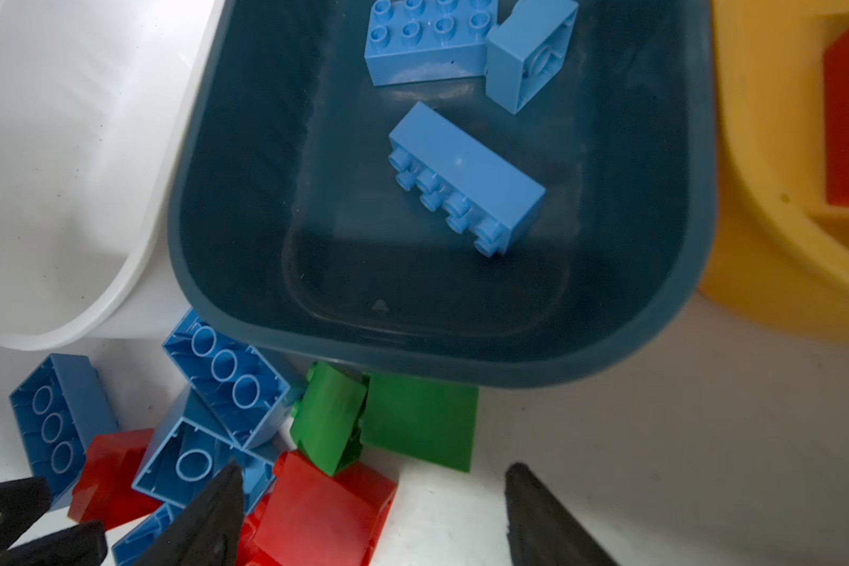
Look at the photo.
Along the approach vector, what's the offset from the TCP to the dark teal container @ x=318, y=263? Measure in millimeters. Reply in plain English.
Along where the gripper points, the separation between its tips and the dark teal container @ x=318, y=263 is 100 mm.

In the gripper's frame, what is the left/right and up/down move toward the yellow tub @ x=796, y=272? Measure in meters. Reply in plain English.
The sideways and vertical offset from the gripper's axis to the yellow tub @ x=796, y=272 is 0.103 m right and 0.050 m up.

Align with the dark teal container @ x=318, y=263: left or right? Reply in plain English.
With the gripper as reference, the dark teal container @ x=318, y=263 sits to the left.

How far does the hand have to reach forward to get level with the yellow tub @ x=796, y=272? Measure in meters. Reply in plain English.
For the fingertips to be even with the yellow tub @ x=796, y=272, the arm must advance 0.015 m.

